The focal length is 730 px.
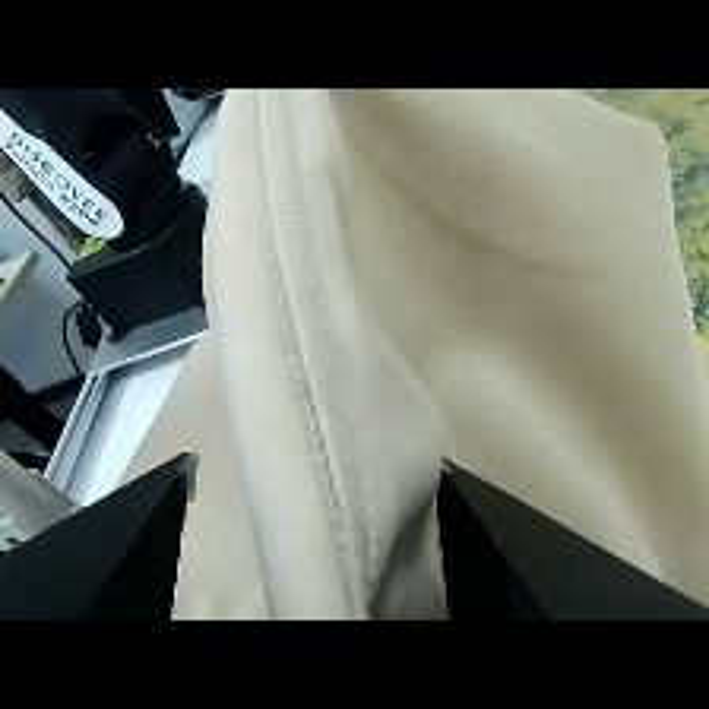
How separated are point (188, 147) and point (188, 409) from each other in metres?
0.69

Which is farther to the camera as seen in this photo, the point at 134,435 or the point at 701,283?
the point at 134,435

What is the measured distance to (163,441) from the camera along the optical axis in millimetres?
491

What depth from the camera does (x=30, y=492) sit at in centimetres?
43.2

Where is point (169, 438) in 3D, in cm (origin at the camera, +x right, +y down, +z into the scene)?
(-9.4, 3.0, 49.0)

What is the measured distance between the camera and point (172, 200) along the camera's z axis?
0.63 m

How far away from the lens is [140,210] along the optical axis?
2.027 feet

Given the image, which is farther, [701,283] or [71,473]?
[71,473]

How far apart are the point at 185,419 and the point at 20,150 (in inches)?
10.48

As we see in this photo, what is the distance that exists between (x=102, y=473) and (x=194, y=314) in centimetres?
16.8

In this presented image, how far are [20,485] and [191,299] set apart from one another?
28.4cm

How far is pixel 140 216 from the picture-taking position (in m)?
0.62

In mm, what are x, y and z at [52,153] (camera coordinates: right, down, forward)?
(-200, -188, 568)

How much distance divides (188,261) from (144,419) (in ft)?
0.49

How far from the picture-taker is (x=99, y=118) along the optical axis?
580 millimetres

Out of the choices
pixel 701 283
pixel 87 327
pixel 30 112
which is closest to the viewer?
pixel 701 283

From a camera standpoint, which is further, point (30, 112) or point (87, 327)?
point (87, 327)

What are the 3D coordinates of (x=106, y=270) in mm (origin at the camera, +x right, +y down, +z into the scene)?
(-183, -112, 660)

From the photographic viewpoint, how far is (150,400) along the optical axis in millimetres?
631

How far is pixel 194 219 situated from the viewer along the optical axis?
647 millimetres

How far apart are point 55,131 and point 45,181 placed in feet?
0.16

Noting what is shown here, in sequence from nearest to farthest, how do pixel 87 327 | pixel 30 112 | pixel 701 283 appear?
pixel 701 283 < pixel 30 112 < pixel 87 327

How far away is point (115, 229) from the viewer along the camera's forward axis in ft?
2.02
